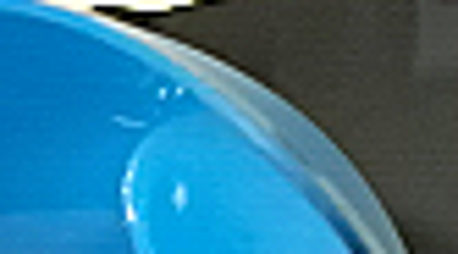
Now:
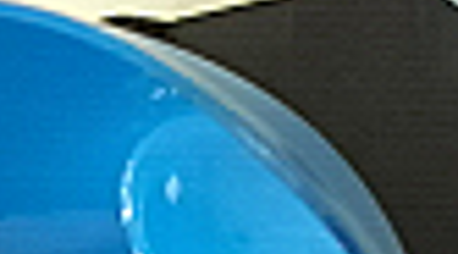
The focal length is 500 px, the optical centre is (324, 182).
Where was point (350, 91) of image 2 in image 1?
[332, 81]
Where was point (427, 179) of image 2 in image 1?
[407, 168]
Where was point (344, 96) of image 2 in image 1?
[326, 86]
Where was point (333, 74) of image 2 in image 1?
[315, 64]
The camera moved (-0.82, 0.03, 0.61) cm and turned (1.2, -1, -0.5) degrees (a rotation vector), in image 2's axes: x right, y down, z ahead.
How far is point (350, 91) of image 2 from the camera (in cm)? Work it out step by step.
Match in image 1: (332, 81)
Lens distortion: small
Corrected for the turn = (332, 81) rotated by (-1.2, 1, 0.5) degrees = (342, 92)
Disparity in x = 342 - 350 = -8 px, too small to triangulate
Depth ≈ 45.4 cm
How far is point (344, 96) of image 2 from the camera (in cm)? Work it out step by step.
Match in image 1: (326, 86)
Lens distortion: small
Corrected for the turn = (326, 86) rotated by (-1.2, 1, 0.5) degrees = (335, 97)
Disparity in x = 335 - 344 = -9 px, too small to triangulate
Depth ≈ 45.4 cm
